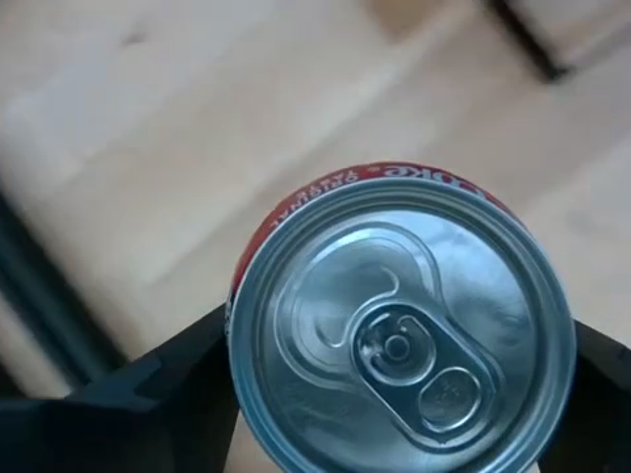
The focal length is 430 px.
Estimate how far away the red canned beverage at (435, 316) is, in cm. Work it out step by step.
Actual size: about 6.0 cm
Endpoints: (228, 316), (569, 316)
Size in the image = 569 - 228 = 341 px
Depth = focal length * actual size / size in the image = 430 * 6.0 / 341 = 7.6 cm
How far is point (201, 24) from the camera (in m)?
0.203
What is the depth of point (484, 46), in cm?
19.4
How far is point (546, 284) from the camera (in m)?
0.076
